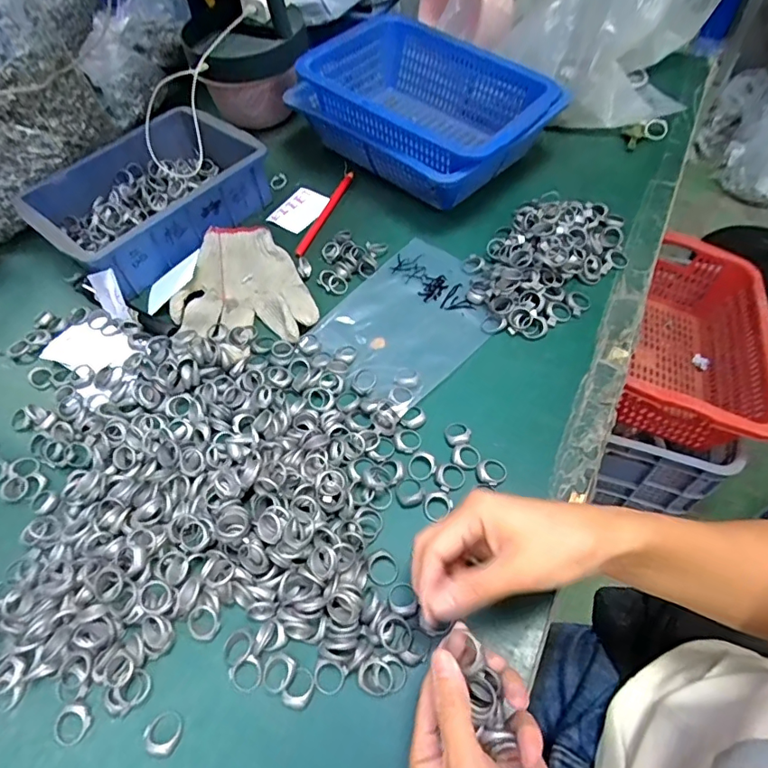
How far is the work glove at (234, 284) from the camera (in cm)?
54.9
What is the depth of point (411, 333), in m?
0.509
